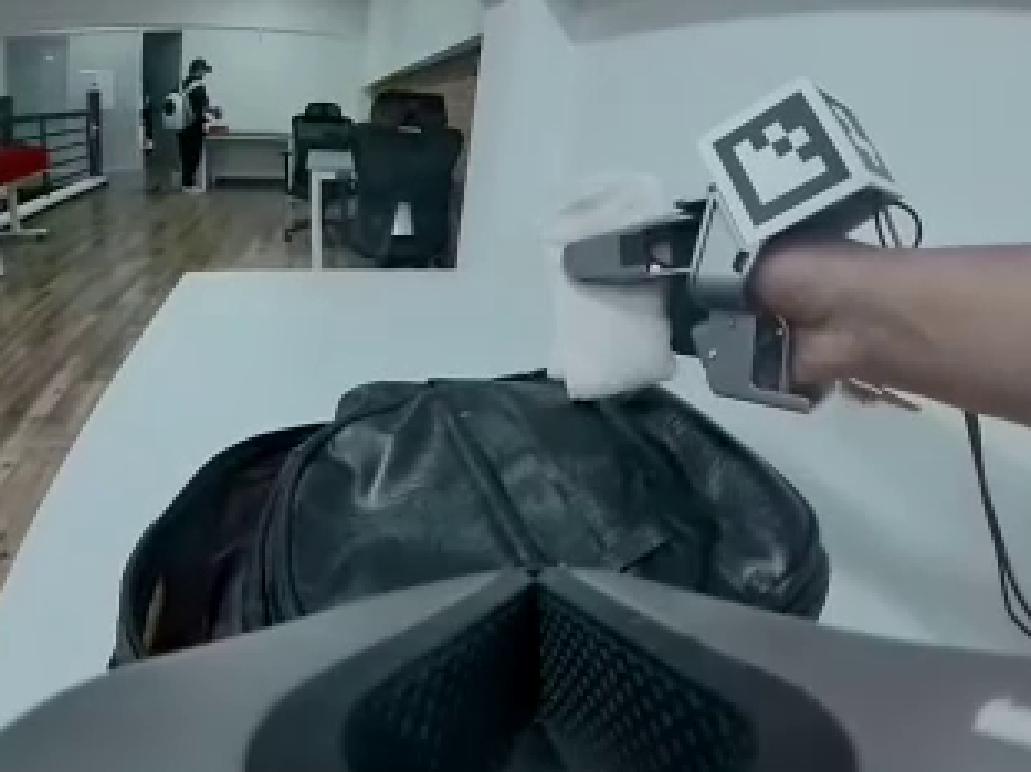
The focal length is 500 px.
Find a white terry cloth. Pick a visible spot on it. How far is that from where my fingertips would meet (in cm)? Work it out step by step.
Where the fingertips would meet: at (564, 564), depth ≈ 11.0 cm
White terry cloth: at (608, 342), depth ≈ 32.0 cm
Ahead = object depth − fingertip depth = 32.0 − 11.0 = 21.0 cm
Right of the fingertips ≈ 4.3 cm
Down from the fingertips ≈ -4.8 cm
Total distance = √(ahead² + right² + down²) = √(21.0² + 4.3² + (-4.8)²) = 22.0 cm
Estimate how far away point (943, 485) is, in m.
0.450
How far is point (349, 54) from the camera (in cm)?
488.3
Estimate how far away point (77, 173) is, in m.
4.211
